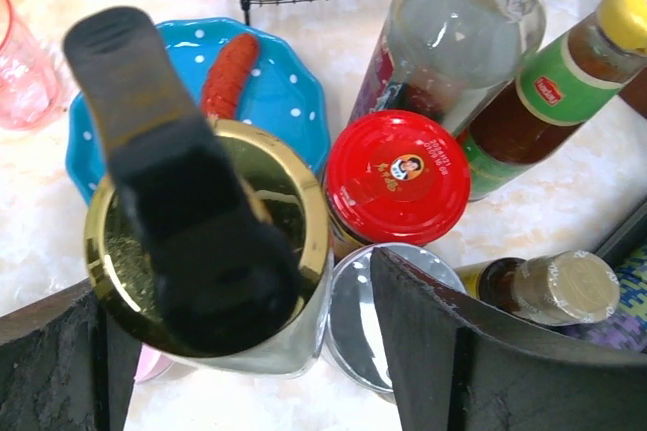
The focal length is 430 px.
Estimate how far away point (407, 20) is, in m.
0.180
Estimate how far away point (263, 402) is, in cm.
29.2
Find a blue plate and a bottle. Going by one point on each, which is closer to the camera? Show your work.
Blue plate: at (283, 103), depth: about 34.6 cm
Bottle: at (465, 23), depth: about 17.0 cm
Depths: 17.0 < 34.6
Closer: bottle
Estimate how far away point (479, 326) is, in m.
0.081
